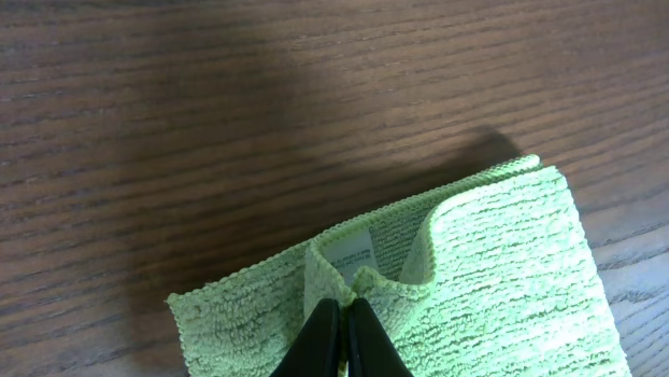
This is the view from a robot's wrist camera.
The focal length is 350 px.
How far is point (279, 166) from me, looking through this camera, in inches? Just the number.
5.2
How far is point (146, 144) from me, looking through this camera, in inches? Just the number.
4.8
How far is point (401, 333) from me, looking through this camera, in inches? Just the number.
4.7
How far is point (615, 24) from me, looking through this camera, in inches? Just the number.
7.8
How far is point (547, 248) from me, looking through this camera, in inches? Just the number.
5.3
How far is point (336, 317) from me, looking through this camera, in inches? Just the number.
3.2
